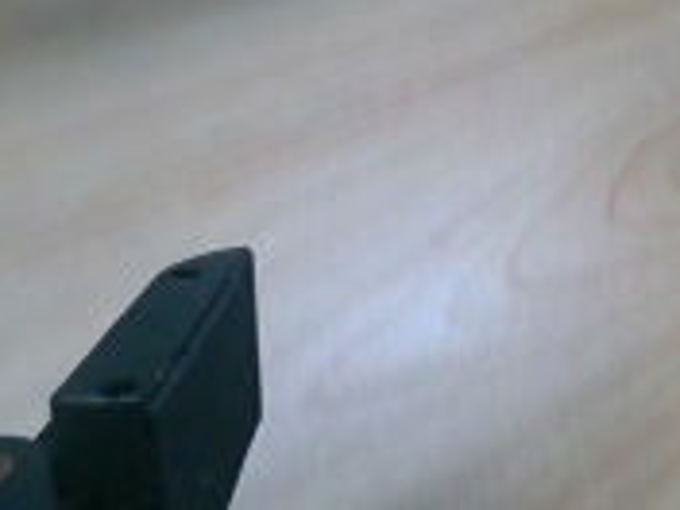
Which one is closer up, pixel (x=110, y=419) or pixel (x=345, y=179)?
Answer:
pixel (x=110, y=419)
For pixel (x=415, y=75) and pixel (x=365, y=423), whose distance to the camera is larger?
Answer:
pixel (x=415, y=75)
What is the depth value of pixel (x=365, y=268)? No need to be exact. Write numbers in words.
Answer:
sixteen centimetres
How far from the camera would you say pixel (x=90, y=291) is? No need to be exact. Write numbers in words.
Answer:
fifteen centimetres
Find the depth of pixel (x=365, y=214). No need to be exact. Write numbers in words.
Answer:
seventeen centimetres
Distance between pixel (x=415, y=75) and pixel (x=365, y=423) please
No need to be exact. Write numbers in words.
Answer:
nine centimetres
